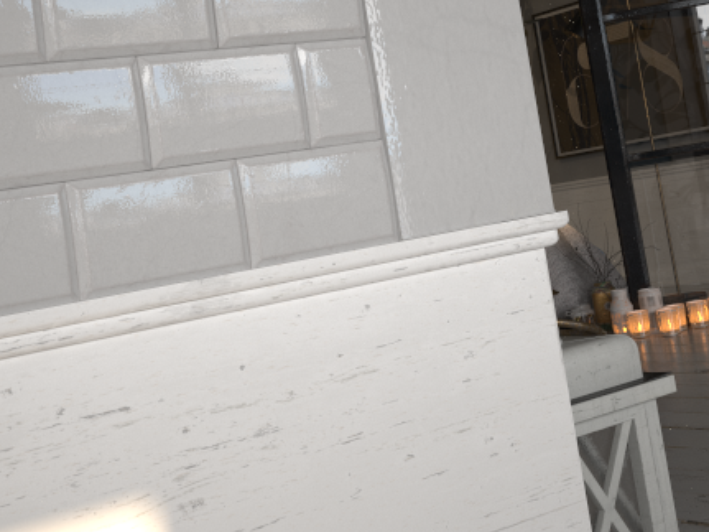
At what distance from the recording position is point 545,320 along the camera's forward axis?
182 cm

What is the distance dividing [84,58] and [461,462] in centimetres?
64

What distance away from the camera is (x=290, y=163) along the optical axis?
5.31 ft

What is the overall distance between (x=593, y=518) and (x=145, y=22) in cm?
103

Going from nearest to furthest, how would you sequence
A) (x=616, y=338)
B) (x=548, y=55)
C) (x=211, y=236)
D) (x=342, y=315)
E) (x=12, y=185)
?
(x=12, y=185), (x=211, y=236), (x=342, y=315), (x=616, y=338), (x=548, y=55)

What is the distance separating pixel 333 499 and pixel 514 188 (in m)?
0.42

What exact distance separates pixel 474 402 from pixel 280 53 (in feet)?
1.56

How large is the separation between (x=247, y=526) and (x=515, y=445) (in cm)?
36

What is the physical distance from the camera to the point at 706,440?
3323 mm

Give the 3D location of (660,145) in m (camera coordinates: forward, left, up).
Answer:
(5.54, -1.18, 0.45)

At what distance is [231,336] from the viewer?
160 centimetres

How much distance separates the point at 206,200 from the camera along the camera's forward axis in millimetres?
1562

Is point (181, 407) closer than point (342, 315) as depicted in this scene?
Yes

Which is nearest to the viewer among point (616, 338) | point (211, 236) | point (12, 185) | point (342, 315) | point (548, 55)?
point (12, 185)

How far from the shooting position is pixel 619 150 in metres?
5.57

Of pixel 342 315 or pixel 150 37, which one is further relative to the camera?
pixel 342 315

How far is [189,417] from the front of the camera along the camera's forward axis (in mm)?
1571

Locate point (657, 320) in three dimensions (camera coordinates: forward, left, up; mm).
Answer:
(5447, -1127, -205)

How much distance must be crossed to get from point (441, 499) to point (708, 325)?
12.6 feet

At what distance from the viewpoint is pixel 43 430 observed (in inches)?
58.7

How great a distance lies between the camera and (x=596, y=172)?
773cm

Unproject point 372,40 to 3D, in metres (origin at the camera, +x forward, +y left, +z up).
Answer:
(1.68, -0.02, 0.26)

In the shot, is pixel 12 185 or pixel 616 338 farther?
pixel 616 338
